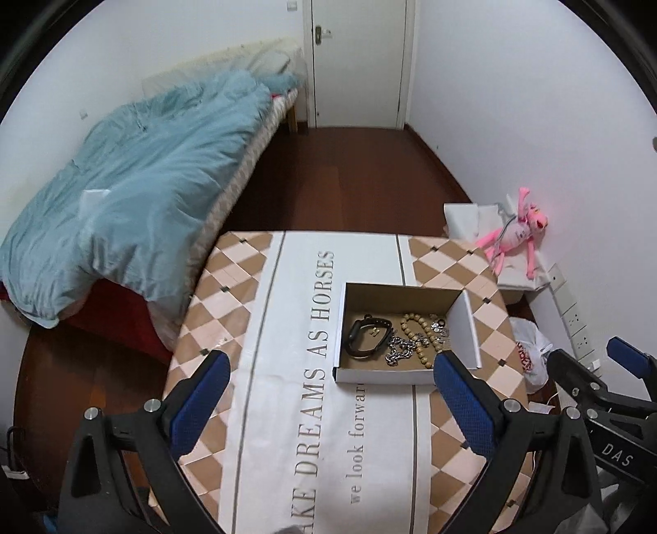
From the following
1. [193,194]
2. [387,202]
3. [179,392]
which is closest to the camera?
[179,392]

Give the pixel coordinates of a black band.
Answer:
(366,337)

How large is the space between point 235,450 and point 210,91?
6.197ft

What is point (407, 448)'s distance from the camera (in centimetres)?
26.1

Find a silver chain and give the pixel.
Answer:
[396, 353]

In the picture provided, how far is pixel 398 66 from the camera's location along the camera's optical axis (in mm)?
1573

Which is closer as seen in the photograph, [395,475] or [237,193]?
[395,475]

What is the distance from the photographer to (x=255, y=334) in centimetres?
36.5

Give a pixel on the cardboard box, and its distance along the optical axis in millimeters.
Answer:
[405, 376], 276 millimeters

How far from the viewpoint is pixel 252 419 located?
0.939 feet

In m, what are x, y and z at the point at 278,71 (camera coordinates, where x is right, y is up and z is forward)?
(-0.414, 1.666, 1.481)

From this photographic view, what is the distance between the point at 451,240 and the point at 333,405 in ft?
1.32

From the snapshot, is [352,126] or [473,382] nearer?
[473,382]

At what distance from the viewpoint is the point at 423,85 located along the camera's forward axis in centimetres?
148.0

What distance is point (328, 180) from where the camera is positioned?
1.45 metres

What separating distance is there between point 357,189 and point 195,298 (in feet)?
3.92

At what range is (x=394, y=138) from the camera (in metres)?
1.95

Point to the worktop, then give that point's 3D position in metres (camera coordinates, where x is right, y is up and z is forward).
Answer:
[288,329], at (-0.064, -0.076, 0.372)

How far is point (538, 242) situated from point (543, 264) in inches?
3.44

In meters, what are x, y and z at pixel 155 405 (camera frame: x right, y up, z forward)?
(-0.061, -0.044, 0.064)

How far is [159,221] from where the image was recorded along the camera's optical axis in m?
0.37

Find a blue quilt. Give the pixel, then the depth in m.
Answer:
(136, 193), 0.358 m
